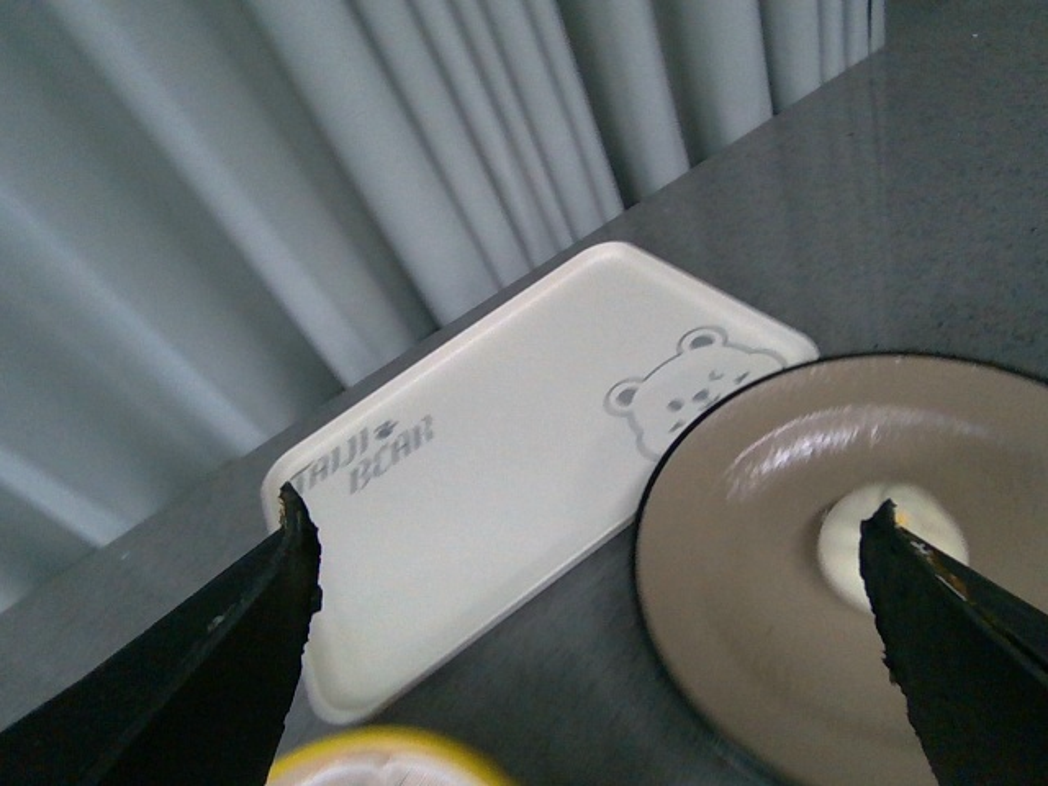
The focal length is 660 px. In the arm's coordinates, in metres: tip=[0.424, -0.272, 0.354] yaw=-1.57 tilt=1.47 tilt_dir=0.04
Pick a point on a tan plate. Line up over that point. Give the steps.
Tan plate: at (765, 650)
Spot straight below the gripper: below the image
Gap right in the image ≈ 0.021 m
Gap up in the image ≈ 0.096 m
Image right, in the arm's axes = (cos(yaw), sin(yaw)) = (cos(-1.57), sin(-1.57)) = (0.001, -1.000)
Image up, in the arm's axes = (-sin(yaw), cos(yaw)) = (1.000, 0.001)
Move = gap right * image right + gap up * image up = 0.021 * (0.001, -1.000) + 0.096 * (1.000, 0.001) = (0.096, -0.021) m
New position = tip + move = (0.424, -0.272) + (0.096, -0.021) = (0.520, -0.293) m
Distance to move = sqrt(0.096^2 + (-0.021)^2) = 0.098 m
Lined up to begin with (within 0.02 m)? 0.098 >= 0.02, so no
